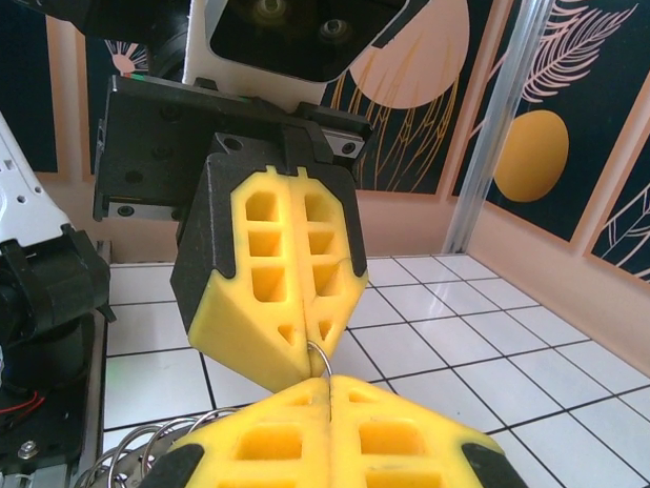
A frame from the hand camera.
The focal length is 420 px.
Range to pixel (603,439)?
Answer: I'd say 46.5 cm.
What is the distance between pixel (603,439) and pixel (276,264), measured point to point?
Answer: approx 52.4 cm
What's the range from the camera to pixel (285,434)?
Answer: Around 7.1 cm.
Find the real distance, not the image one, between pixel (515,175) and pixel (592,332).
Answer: roughly 33.2 cm
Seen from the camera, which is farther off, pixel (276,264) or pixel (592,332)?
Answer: Pixel (592,332) is further away.
